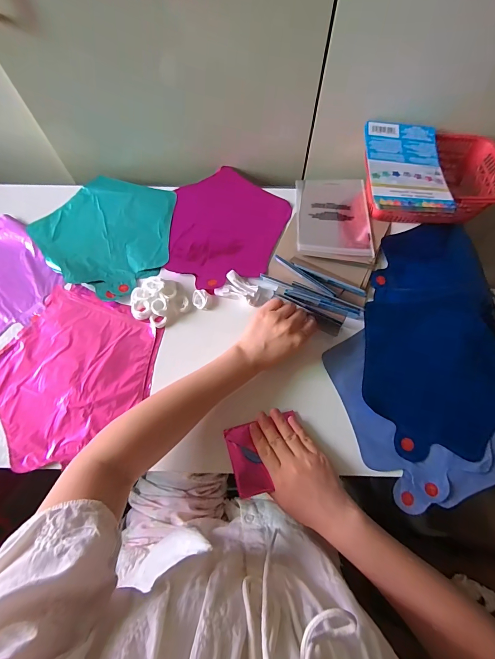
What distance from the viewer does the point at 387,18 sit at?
1.705 feet

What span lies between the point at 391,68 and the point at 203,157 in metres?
0.44

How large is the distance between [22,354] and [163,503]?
314mm

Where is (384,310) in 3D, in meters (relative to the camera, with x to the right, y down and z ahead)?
(0.212, -0.029, 0.500)

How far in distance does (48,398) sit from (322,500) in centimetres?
38.7

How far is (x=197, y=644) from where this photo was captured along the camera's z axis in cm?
21.1

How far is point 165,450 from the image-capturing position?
0.38 m

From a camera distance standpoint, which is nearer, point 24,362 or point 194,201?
point 24,362

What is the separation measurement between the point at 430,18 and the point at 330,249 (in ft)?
1.26

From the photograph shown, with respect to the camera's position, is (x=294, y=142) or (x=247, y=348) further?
(x=294, y=142)

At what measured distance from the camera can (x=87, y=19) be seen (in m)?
0.56

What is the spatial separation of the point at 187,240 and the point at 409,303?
1.238 ft

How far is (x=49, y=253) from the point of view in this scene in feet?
1.78

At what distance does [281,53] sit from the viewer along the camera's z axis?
571 mm

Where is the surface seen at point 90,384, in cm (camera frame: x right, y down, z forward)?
(-22.4, 7.8, 45.9)

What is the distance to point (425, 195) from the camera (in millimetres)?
478

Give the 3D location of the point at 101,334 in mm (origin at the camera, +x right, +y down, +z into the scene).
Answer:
(-221, 8, 489)

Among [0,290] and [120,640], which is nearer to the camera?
[120,640]

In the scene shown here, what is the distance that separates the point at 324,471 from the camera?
0.39 m

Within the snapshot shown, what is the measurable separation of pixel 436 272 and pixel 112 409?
21.55 inches

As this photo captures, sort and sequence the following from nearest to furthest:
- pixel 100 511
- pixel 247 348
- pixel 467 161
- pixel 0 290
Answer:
pixel 100 511, pixel 247 348, pixel 0 290, pixel 467 161

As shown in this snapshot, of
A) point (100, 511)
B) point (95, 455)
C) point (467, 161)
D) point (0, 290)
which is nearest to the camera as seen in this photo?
point (100, 511)

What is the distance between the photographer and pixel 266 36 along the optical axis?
56.1 centimetres
